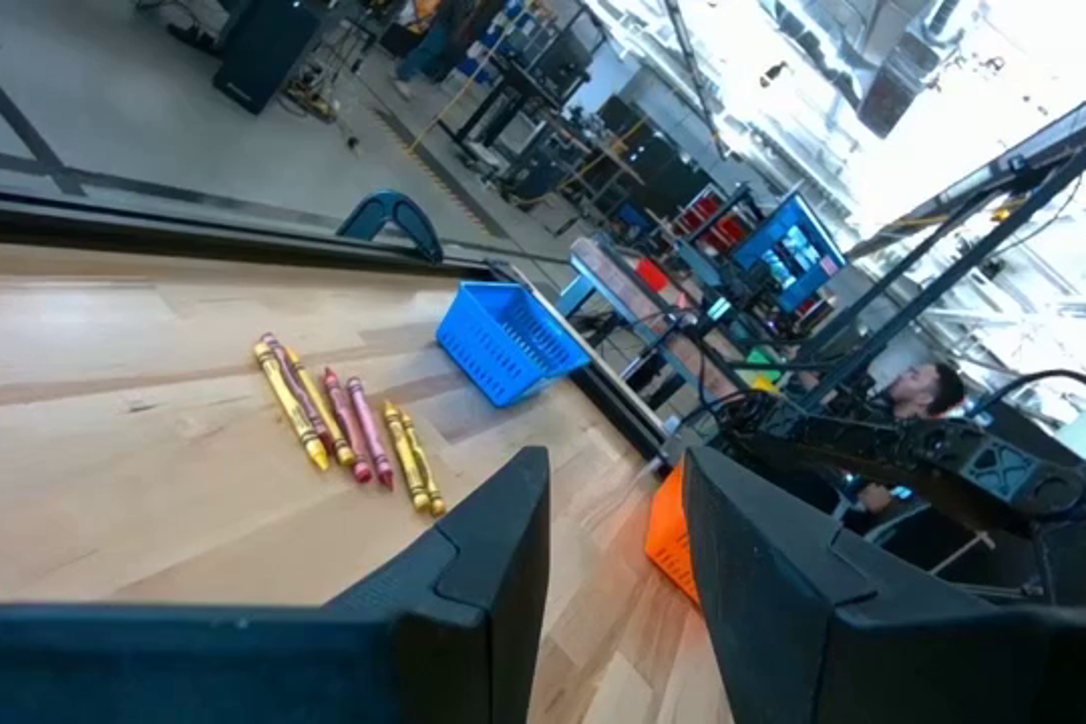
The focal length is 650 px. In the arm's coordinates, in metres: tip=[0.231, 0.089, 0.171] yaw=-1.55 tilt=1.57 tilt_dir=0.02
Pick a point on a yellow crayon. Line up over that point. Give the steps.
Yellow crayon: at (264, 352)
Spot straight below the gripper: below the image
Error right in the image ~ -0.099 m
Error up in the image ~ 0.262 m
Image right, in the arm's axes = (cos(yaw), sin(yaw)) = (cos(-1.55), sin(-1.55)) = (0.021, -1.000)
Image up, in the arm's axes = (-sin(yaw), cos(yaw)) = (1.000, 0.021)
Move = error right * image right + error up * image up = -0.099 * (0.021, -1.000) + 0.262 * (1.000, 0.021) = (0.260, 0.105) m
Target = tip + move = (0.231, 0.089) + (0.260, 0.105) = (0.491, 0.194) m
Length of the move = sqrt(0.260**2 + 0.105**2) = 0.280 m
Lined up to begin with (within 0.02 m)? 0.280 >= 0.02, so no
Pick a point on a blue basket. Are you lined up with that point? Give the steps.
Blue basket: at (501, 334)
Spot straight below the gripper: below the image
Error right in the image ~ 0.019 m
Error up in the image ~ 0.428 m
Image right, in the arm's axes = (cos(yaw), sin(yaw)) = (cos(-1.55), sin(-1.55)) = (0.021, -1.000)
Image up, in the arm's axes = (-sin(yaw), cos(yaw)) = (1.000, 0.021)
Move = error right * image right + error up * image up = 0.019 * (0.021, -1.000) + 0.428 * (1.000, 0.021) = (0.428, -0.010) m
Target = tip + move = (0.231, 0.089) + (0.428, -0.010) = (0.659, 0.079) m
Length of the move = sqrt(0.428**2 + (-0.010)**2) = 0.428 m
Lined up (within 0.02 m)? 0.428 >= 0.02, so no
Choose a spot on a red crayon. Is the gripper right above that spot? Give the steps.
Red crayon: at (352, 383)
Spot straight below the gripper: below the image
Error right in the image ~ -0.049 m
Error up in the image ~ 0.295 m
Image right, in the arm's axes = (cos(yaw), sin(yaw)) = (cos(-1.55), sin(-1.55)) = (0.021, -1.000)
Image up, in the arm's axes = (-sin(yaw), cos(yaw)) = (1.000, 0.021)
Move = error right * image right + error up * image up = -0.049 * (0.021, -1.000) + 0.295 * (1.000, 0.021) = (0.294, 0.055) m
Target = tip + move = (0.231, 0.089) + (0.294, 0.055) = (0.525, 0.144) m
Length of the move = sqrt(0.294**2 + 0.055**2) = 0.299 m
Lined up (within 0.02 m)? 0.299 >= 0.02, so no
